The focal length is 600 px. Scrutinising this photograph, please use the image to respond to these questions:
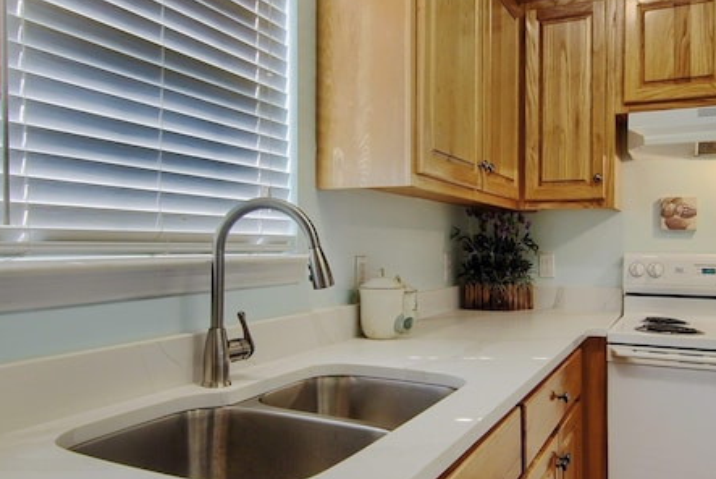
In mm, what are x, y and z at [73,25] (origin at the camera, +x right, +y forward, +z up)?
(-510, 1108, 385)

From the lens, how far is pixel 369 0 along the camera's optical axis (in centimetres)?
167

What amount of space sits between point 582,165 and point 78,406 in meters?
2.10

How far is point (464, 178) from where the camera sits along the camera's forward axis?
195 centimetres

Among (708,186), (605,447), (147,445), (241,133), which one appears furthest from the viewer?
(708,186)

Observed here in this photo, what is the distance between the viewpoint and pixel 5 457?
866 millimetres

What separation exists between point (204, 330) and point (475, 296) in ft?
5.42

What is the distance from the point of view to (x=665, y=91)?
2339mm

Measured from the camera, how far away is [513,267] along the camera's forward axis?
2.70 metres

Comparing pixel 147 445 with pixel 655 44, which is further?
pixel 655 44

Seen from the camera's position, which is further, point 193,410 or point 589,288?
point 589,288

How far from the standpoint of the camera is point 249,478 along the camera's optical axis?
1.14 m

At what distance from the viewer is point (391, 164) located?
1630 mm

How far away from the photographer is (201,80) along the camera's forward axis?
1.38 meters

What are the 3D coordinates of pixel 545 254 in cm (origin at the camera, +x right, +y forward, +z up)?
(89, 283, -7)

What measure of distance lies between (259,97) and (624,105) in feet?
5.26

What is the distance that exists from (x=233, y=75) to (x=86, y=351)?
2.40ft

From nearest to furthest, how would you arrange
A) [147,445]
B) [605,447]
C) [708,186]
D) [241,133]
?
1. [147,445]
2. [241,133]
3. [605,447]
4. [708,186]

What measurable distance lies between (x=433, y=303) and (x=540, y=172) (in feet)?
2.39

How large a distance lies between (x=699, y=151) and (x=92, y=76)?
7.44 ft

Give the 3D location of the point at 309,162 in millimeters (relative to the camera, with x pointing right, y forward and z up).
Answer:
(-135, 1711, 217)

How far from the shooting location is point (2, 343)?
3.20 ft

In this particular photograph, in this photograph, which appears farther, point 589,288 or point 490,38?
point 589,288
